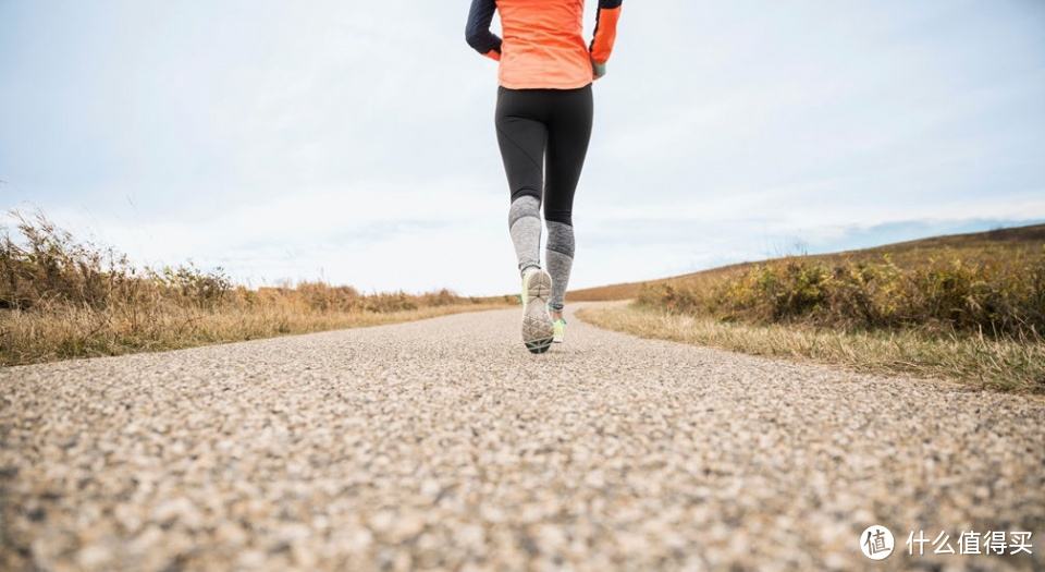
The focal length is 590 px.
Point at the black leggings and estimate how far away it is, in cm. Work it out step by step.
Position in the image: (544, 144)
Edge pixels: (540, 89), (551, 219)
Size in pixels = √((551 - 540)² + (219 - 89)²) = 130 px
Actual size ≈ 43.5 cm
Depth = focal length × actual size / size in pixels = 590 × 43.5 / 130 = 197.4 cm
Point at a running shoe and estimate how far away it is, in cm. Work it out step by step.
Position in the image: (537, 311)
Edge pixels: (536, 268), (538, 352)
Size in pixels = √((538 - 536)² + (352 - 268)²) = 84 px
Actual size ≈ 26.4 cm
Depth = focal length × actual size / size in pixels = 590 × 26.4 / 84 = 185.4 cm
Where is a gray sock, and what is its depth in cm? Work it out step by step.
Position in the image: (558, 260)
Edge pixels: (557, 308), (560, 222)
Size in pixels = √((560 - 557)² + (308 - 222)²) = 86 px
Actual size ≈ 32.1 cm
Depth = focal length × actual size / size in pixels = 590 × 32.1 / 86 = 220.2 cm
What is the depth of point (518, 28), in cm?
197.2
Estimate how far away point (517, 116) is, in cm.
194.4
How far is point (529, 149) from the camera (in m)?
1.930
